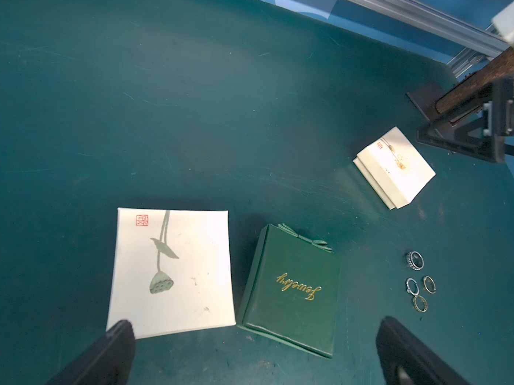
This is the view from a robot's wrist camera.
The photo places the white box located at (395, 170) at a depth of 32.1 cm.
The breadth of the white box located at (395, 170) is about 8.4 cm.
A gripper closing on the green Jewelry box located at (290, 297) needs an opening of about 8.4 cm.
The depth of the green Jewelry box located at (290, 297) is 20.8 cm.
